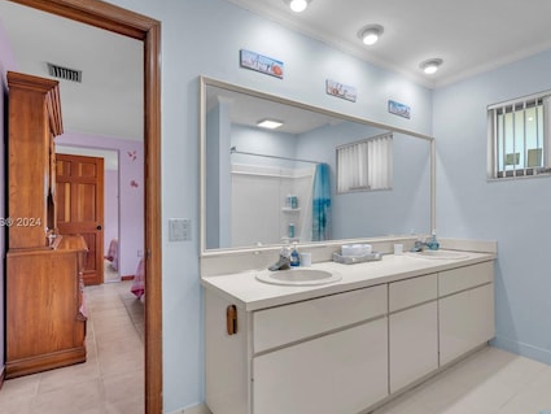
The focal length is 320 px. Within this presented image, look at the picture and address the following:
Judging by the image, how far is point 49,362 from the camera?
239 cm

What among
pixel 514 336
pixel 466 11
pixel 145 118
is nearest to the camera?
pixel 145 118

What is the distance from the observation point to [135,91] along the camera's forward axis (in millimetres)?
3543

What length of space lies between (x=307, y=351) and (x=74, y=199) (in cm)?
522

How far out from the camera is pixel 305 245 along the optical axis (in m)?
2.21

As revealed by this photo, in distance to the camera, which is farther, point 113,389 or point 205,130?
point 113,389

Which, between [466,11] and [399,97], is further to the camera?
[399,97]

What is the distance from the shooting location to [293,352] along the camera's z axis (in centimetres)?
137

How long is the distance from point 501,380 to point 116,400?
2556mm

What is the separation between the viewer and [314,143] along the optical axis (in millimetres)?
2324

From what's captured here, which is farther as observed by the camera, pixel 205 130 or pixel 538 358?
pixel 538 358

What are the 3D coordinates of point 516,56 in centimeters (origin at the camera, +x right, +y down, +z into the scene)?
(195, -120, 252)

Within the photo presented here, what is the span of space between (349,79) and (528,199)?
1.69 m

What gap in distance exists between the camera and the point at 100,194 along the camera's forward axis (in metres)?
5.52

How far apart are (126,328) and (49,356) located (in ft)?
2.95

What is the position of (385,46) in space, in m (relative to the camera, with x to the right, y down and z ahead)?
(0.85, -1.22, 2.44)

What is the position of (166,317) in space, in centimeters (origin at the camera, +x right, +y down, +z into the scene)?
(-56, 58, 166)

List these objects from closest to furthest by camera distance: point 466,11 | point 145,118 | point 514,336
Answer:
1. point 145,118
2. point 466,11
3. point 514,336

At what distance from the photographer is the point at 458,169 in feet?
9.36

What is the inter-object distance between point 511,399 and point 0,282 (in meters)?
3.42

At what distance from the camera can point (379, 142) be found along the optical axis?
267 cm

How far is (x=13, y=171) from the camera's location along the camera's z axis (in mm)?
2373

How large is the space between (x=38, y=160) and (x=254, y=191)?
5.44 feet
